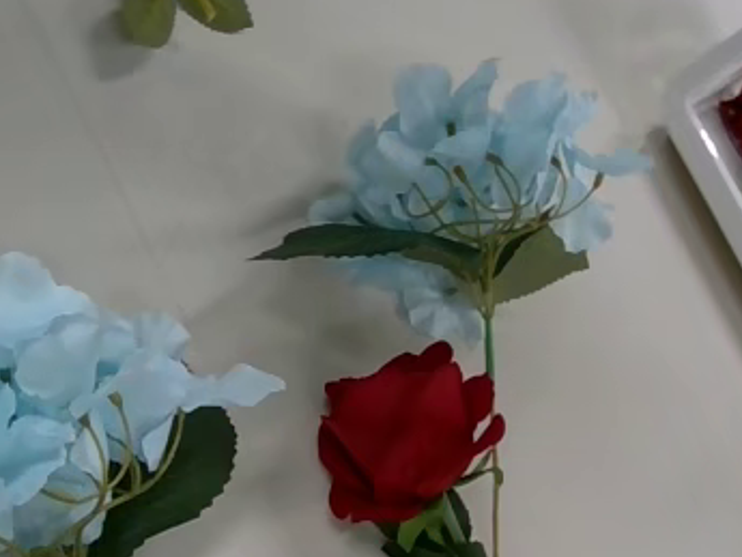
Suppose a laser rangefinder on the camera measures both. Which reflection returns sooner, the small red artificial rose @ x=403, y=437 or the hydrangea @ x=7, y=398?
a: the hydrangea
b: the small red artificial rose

a

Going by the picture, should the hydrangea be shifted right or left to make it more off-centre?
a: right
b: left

b

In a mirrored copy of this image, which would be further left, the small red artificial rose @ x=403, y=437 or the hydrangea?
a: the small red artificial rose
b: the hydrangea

a

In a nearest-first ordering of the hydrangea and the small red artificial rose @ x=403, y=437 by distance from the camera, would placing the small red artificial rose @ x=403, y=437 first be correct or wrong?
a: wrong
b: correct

a

